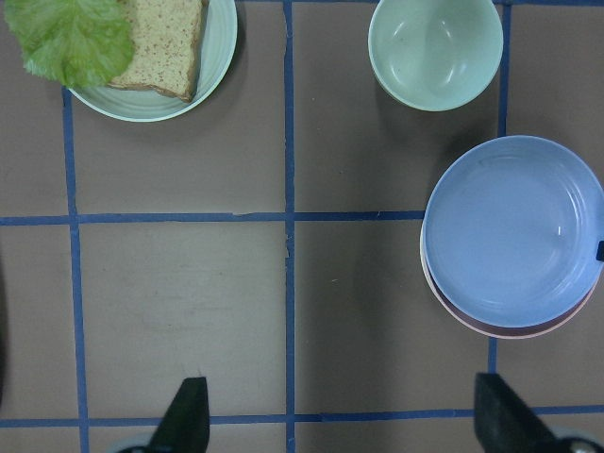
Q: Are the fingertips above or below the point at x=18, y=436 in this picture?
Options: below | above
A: above
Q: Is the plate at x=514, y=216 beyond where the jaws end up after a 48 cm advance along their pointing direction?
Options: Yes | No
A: No
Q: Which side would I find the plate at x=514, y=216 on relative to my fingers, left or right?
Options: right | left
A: right
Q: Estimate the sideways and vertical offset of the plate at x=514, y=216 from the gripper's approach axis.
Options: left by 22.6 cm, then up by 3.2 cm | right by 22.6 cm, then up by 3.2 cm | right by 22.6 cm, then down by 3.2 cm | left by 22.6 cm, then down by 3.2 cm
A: right by 22.6 cm, then up by 3.2 cm
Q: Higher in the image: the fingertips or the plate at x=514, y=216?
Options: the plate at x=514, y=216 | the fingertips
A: the plate at x=514, y=216
